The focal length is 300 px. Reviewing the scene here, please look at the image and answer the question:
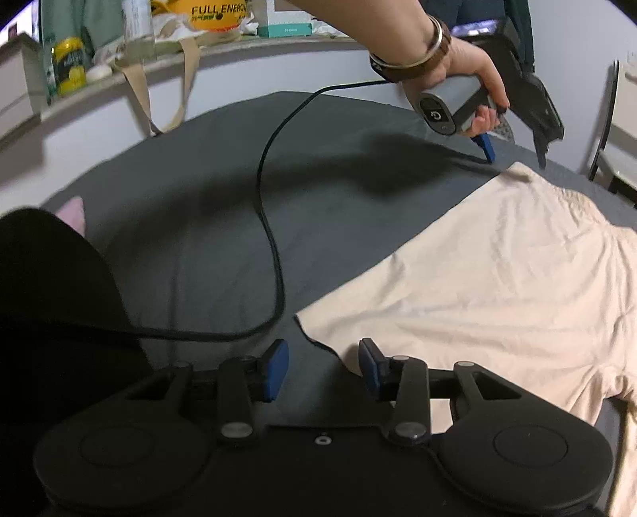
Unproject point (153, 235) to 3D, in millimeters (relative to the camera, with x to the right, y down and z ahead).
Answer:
(-153, -37, 229)

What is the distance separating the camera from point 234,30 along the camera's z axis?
45.5cm

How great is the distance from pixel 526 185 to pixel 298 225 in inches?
11.37

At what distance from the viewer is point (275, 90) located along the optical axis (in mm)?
633

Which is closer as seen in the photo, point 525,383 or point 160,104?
point 525,383

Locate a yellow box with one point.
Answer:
(217, 15)

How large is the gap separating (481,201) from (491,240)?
2.46 inches

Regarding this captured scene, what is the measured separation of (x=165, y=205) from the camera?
0.859 ft

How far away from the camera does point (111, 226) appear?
0.242 meters

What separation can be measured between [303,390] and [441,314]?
94 millimetres

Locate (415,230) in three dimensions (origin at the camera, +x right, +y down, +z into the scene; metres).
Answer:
(0.072, -0.037, 0.229)

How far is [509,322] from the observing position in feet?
0.543

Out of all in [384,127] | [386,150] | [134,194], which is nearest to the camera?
[134,194]

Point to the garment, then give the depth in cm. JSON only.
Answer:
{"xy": [497, 278], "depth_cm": 19.2}

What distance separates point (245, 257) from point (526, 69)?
1.511 meters

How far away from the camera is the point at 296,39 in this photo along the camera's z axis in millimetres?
575

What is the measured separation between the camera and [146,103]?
14.84 inches

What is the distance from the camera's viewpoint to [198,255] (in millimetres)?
210

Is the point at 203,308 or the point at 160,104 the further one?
the point at 160,104
